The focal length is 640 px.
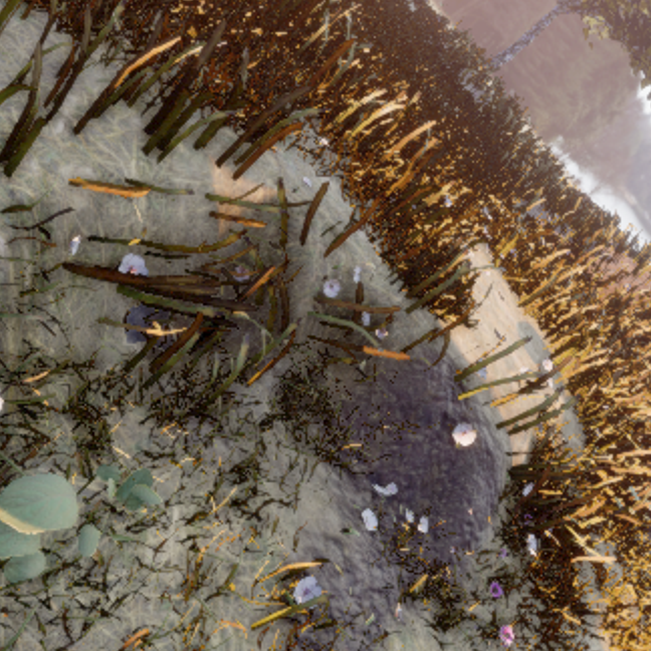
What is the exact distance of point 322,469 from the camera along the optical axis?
677 cm

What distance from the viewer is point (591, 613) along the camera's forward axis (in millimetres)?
7971

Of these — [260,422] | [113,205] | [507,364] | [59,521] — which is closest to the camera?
[59,521]

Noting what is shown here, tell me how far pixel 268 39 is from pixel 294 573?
23.2ft

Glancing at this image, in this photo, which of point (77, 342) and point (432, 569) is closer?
point (77, 342)

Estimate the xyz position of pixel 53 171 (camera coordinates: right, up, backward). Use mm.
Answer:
(-1906, 1053, -4871)

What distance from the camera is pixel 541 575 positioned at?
8.20 m

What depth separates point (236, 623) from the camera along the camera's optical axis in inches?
183

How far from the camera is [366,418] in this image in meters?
7.51

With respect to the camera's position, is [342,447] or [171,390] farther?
[342,447]

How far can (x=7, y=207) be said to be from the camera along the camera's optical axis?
4.16 meters

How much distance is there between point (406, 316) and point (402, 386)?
898 mm

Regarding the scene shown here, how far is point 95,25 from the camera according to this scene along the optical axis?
6526 mm

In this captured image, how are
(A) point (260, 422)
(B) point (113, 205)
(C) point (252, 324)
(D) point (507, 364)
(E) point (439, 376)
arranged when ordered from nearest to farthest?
(B) point (113, 205)
(A) point (260, 422)
(C) point (252, 324)
(E) point (439, 376)
(D) point (507, 364)

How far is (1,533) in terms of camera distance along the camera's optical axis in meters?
2.93

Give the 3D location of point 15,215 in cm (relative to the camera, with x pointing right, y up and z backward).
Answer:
(-192, 65, -429)

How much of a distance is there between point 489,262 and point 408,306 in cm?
504

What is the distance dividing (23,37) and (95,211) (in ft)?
5.06

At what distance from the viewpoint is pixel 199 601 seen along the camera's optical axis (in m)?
4.38

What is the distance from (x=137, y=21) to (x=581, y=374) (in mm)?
9342

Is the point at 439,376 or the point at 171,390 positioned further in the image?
the point at 439,376

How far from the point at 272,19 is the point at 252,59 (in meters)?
1.78

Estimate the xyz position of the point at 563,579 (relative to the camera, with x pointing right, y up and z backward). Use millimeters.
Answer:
(3147, -3363, -7940)
